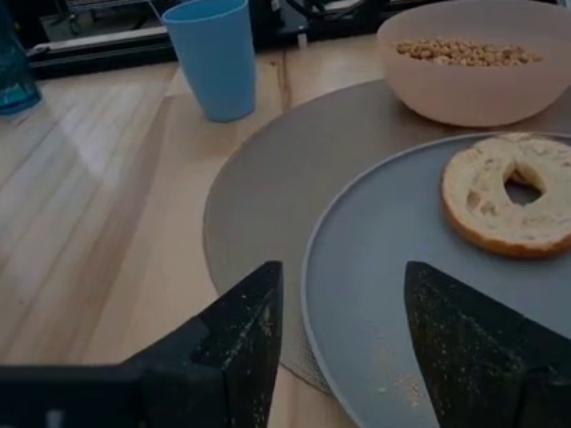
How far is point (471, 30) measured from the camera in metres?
0.439

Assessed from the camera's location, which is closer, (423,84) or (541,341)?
(541,341)

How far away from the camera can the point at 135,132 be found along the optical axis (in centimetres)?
45.9

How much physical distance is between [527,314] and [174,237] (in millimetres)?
226

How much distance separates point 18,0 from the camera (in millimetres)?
2605

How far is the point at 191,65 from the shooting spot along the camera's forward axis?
0.407 meters

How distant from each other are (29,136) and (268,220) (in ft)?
1.065

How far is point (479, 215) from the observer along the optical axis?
260 mm

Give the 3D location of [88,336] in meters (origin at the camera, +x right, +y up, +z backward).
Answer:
(-0.112, -0.070, -0.261)

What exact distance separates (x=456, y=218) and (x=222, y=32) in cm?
25.6

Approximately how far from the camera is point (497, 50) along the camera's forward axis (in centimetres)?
40.2

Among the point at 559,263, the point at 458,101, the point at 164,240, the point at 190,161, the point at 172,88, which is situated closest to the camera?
the point at 559,263

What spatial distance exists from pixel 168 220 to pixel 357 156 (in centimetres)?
15.6

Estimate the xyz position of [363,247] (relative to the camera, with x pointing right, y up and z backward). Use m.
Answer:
(0.048, -0.020, -0.268)

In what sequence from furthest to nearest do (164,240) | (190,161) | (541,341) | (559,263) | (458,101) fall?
(190,161), (458,101), (164,240), (559,263), (541,341)

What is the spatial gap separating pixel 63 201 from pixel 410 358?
0.304m

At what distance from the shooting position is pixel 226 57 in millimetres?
401

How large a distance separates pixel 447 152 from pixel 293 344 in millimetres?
184

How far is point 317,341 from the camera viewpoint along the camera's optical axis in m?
0.218

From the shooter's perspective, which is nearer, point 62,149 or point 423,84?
point 423,84

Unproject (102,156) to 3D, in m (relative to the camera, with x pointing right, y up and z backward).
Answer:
(-0.172, 0.055, -0.430)

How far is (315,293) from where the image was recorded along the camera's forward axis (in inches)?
9.55
